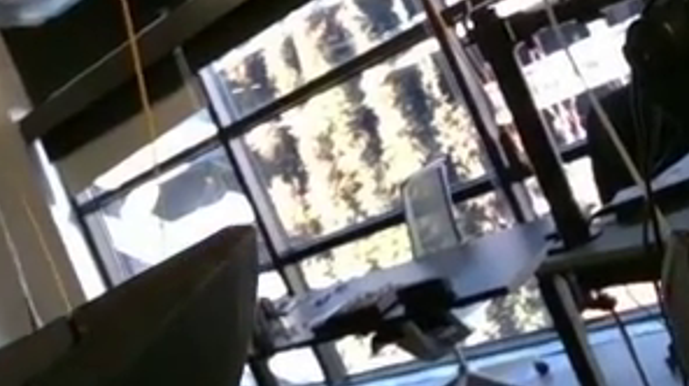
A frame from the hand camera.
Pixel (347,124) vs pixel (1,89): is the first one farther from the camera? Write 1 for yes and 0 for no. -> 0
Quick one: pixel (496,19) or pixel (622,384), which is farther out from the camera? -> Pixel (622,384).
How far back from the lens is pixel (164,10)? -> About 13.6 feet.
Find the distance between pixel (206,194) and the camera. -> About 15.7 feet.
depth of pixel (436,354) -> About 10.3 feet.
